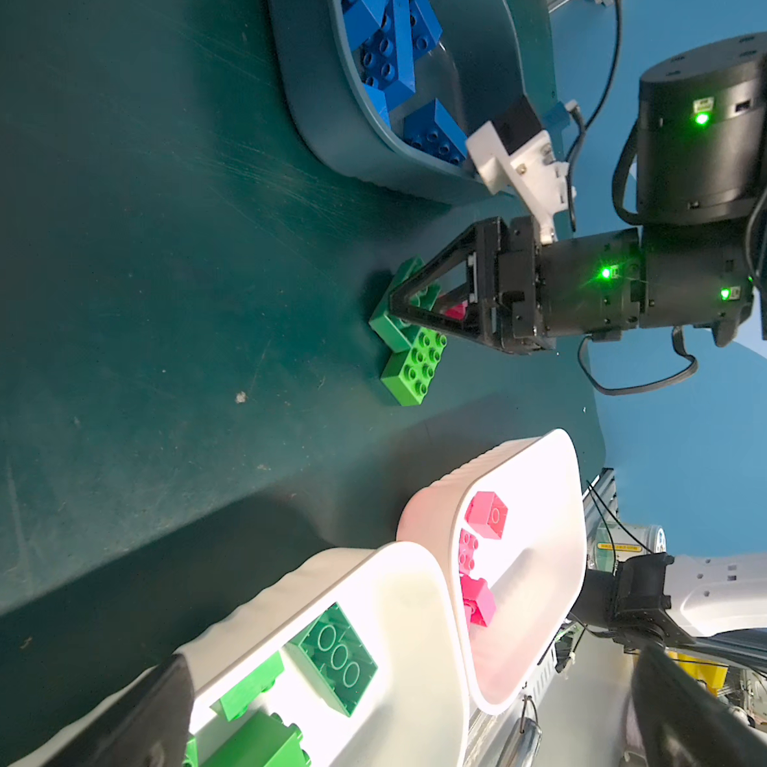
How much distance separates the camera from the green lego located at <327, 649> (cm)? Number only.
24.8
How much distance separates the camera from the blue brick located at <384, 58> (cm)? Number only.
30.4
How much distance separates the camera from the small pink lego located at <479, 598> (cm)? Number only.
36.2
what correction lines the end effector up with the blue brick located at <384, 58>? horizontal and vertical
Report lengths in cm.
left: 1.7, up: 15.3
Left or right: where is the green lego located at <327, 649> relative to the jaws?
left
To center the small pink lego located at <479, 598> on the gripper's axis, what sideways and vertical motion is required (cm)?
right: 5.7, down: 20.9
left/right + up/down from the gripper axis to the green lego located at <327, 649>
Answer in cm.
left: 4.8, down: 14.0
